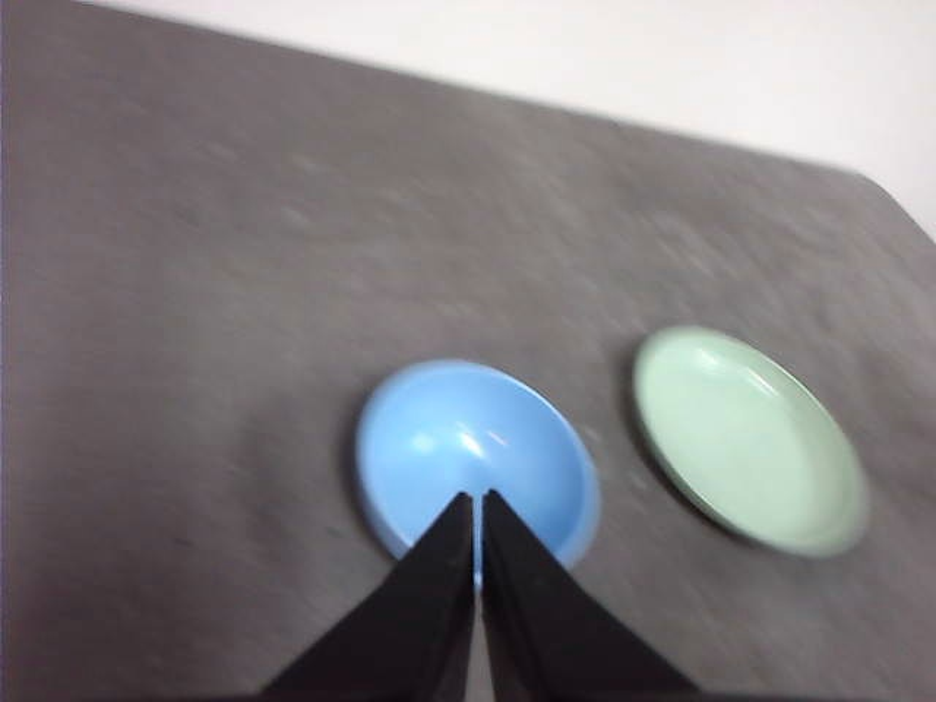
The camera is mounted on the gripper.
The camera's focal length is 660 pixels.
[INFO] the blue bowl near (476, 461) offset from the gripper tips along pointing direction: 25.4 cm
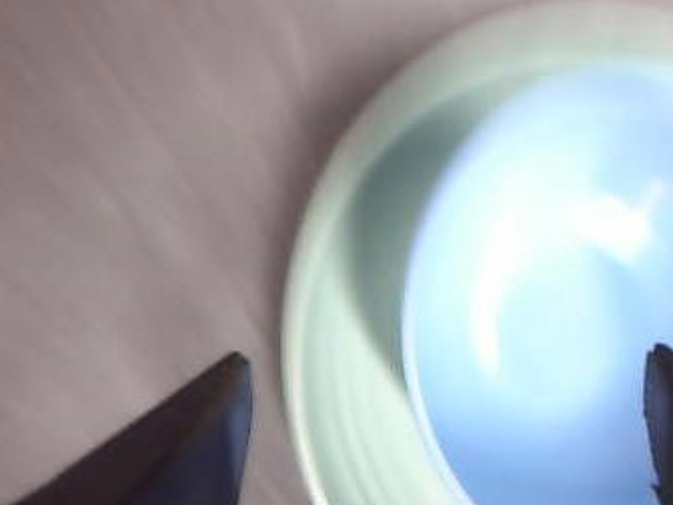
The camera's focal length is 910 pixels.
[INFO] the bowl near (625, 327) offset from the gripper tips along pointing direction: 16.7 cm
